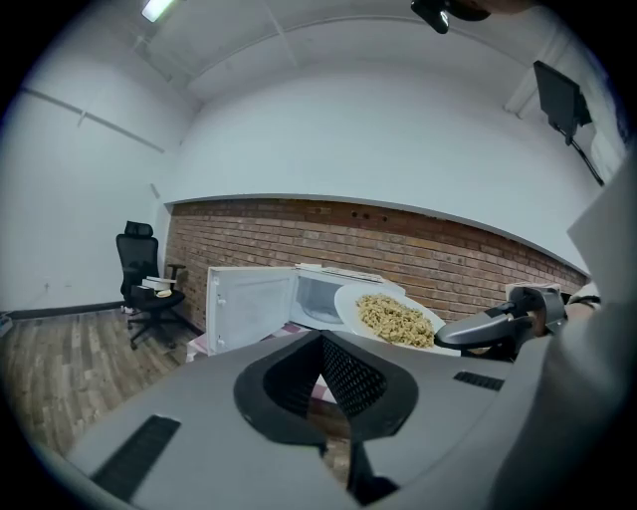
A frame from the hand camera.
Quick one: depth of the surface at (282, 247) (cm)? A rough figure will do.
The surface at (282, 247) sits about 107 centimetres away.
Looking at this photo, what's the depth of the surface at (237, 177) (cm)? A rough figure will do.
106 centimetres from the camera.
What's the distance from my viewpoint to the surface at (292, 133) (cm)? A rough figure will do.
Approximately 95 centimetres.
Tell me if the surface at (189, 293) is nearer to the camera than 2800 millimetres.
Yep
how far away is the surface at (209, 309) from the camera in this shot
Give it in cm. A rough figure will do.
About 29 centimetres from the camera.
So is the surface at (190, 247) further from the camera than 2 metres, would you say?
Nope
